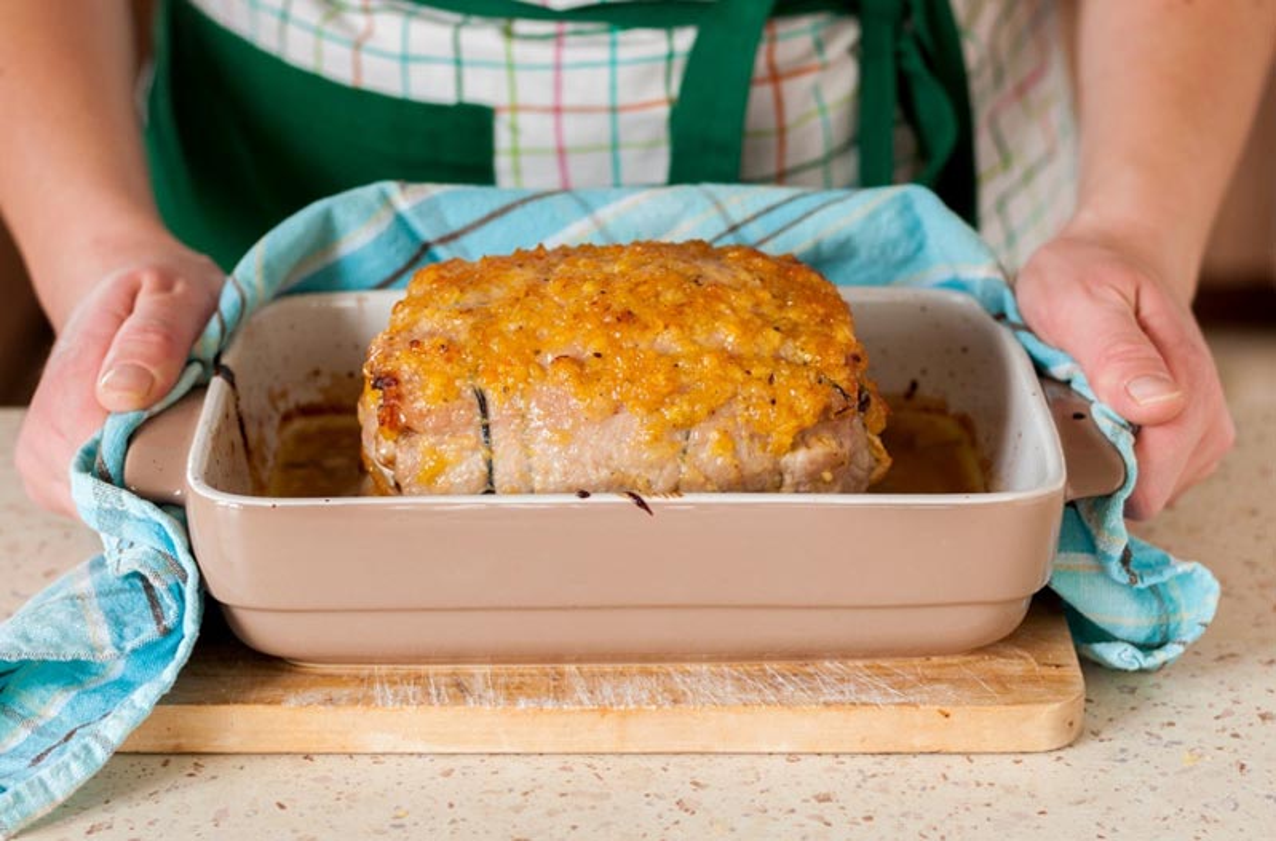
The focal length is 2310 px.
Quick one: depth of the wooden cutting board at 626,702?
around 0.778 m
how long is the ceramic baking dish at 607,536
around 0.327 m
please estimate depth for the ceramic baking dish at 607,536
around 0.750 m
